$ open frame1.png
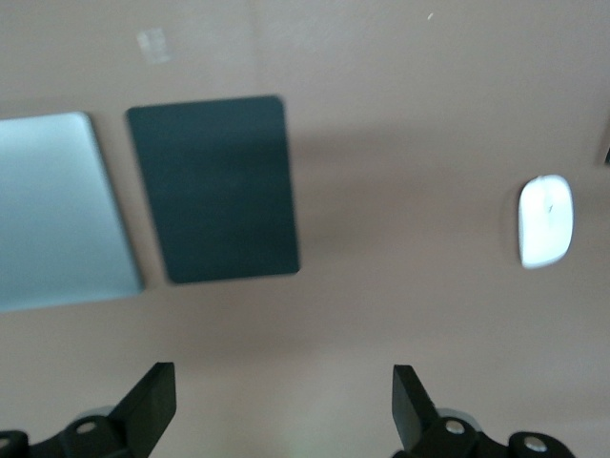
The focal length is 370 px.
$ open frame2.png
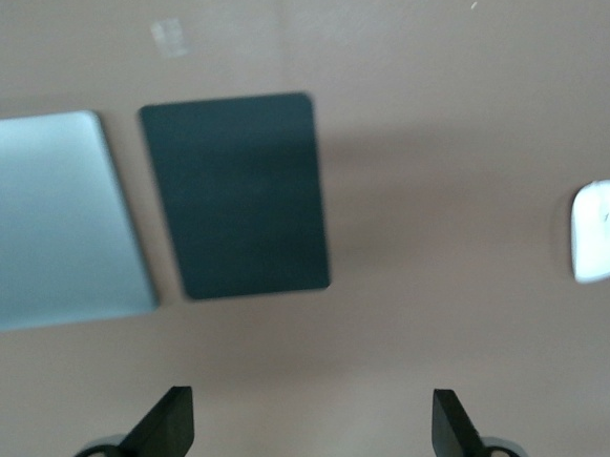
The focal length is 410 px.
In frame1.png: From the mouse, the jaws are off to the left as seen in the photo.
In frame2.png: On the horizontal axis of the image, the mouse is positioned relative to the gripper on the right.
